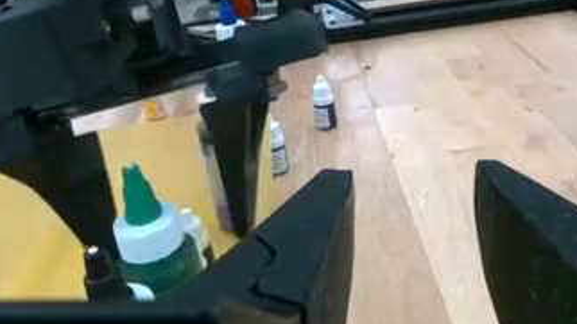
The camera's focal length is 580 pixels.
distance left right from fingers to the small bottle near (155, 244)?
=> left by 3.9 inches
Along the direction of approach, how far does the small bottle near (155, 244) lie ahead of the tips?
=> approx. 4.4 inches
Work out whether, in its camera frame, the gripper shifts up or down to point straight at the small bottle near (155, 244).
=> down
